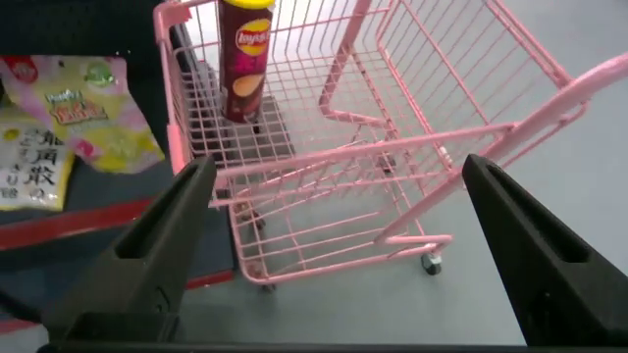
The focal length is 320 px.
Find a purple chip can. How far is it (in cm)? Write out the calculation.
Position in the image: (243, 54)
Opposite edges: (221, 61), (266, 61)
Span in the image = 266 - 221 = 45 px
Actual span ~ 5.8 cm
Distance from the camera = focal length * actual span / span in the image = 320 * 5.8 / 45 = 41.2 cm
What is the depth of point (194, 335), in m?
0.914
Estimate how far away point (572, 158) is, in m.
1.359
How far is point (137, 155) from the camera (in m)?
0.547
